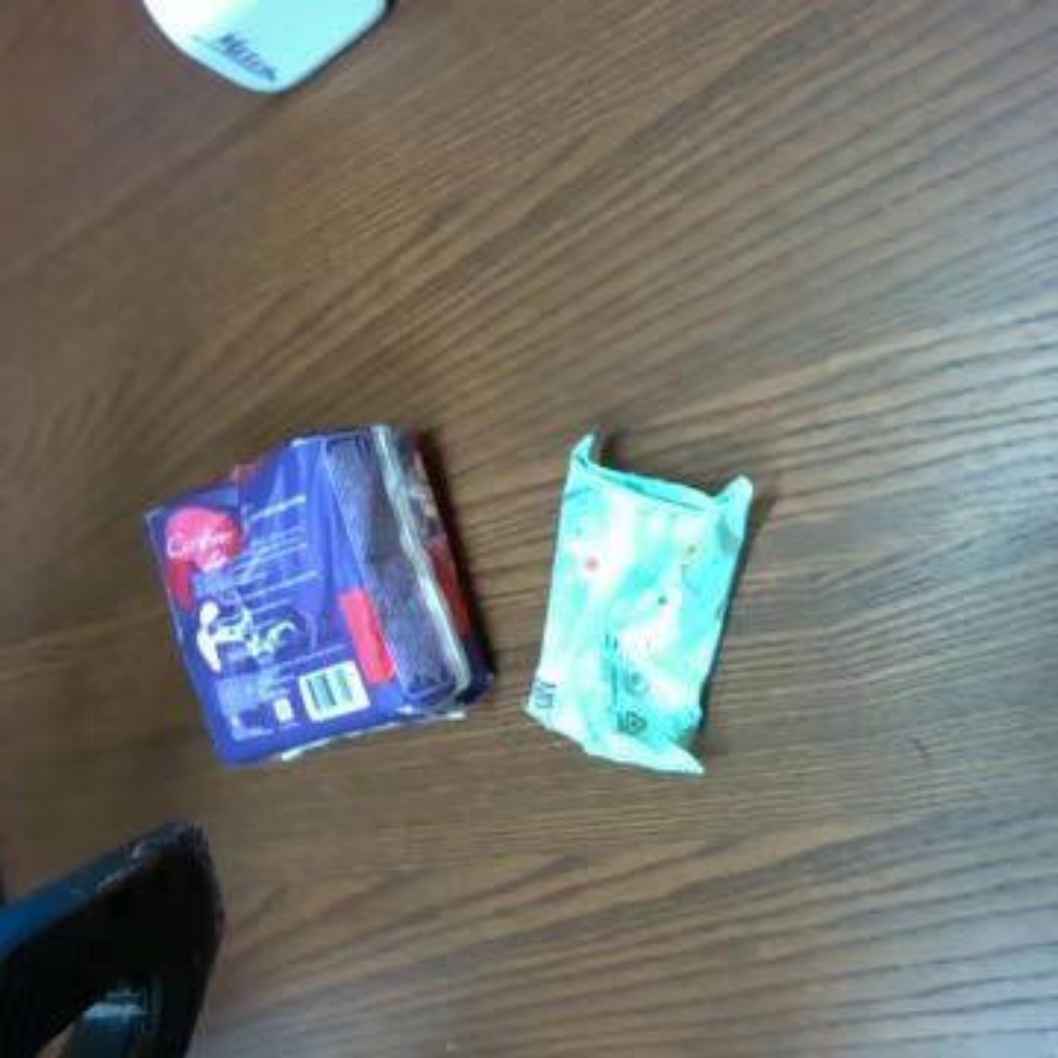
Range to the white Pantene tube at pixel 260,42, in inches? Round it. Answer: 16 inches
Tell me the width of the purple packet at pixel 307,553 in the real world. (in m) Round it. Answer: 0.13 meters
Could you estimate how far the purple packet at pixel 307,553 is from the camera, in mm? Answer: 381 millimeters
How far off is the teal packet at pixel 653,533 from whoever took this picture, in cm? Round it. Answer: 35 centimeters
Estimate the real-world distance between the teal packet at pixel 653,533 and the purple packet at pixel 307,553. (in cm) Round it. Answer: 14 centimeters
